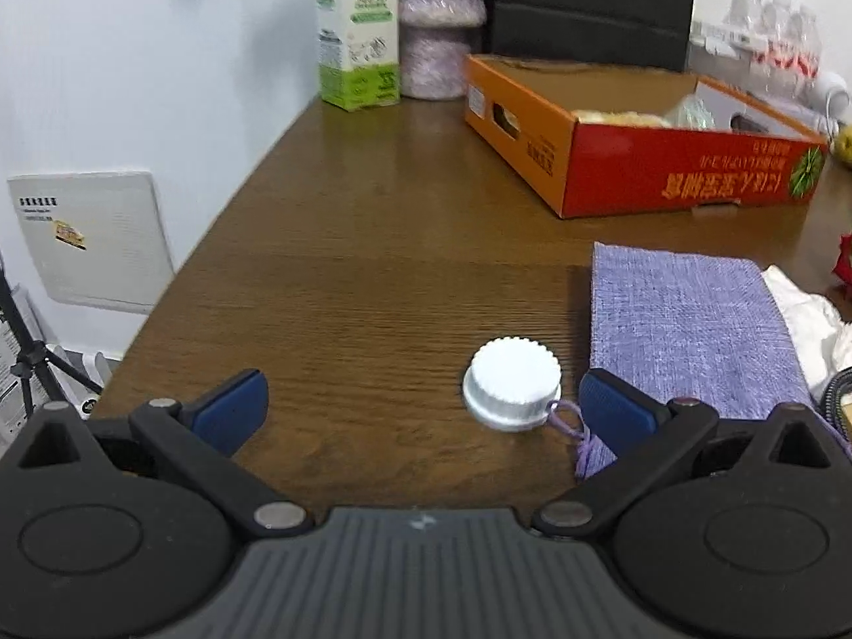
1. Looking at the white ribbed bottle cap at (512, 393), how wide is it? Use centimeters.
3.7 centimeters.
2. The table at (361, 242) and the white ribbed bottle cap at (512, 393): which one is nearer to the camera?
The white ribbed bottle cap.
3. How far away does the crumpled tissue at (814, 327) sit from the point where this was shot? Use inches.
8.4 inches.
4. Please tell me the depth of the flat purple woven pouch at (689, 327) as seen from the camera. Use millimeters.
192 millimeters.
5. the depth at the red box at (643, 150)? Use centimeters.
31.0 centimeters.
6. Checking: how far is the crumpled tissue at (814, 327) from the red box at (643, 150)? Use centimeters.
16.6 centimeters.
